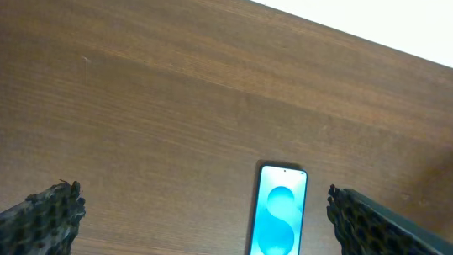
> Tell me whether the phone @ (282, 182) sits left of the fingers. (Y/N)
N
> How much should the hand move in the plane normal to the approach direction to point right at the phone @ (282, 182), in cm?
right by 10.7 cm / down by 21.4 cm
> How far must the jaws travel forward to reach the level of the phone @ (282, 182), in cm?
24.7 cm
